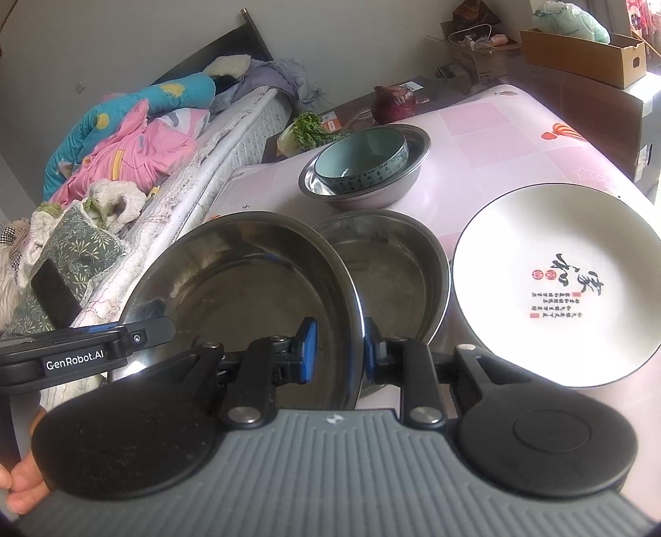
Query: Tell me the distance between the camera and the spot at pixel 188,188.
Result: Close to 66.2 cm.
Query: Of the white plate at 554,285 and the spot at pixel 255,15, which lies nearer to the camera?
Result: The white plate at 554,285 is closest.
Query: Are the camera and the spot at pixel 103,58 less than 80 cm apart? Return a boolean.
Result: false
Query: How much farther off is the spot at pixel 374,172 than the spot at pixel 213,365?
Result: Depth difference is 25.0 cm.
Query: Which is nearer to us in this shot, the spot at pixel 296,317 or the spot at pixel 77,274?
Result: The spot at pixel 296,317.
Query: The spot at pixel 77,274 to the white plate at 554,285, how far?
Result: 72.6 cm
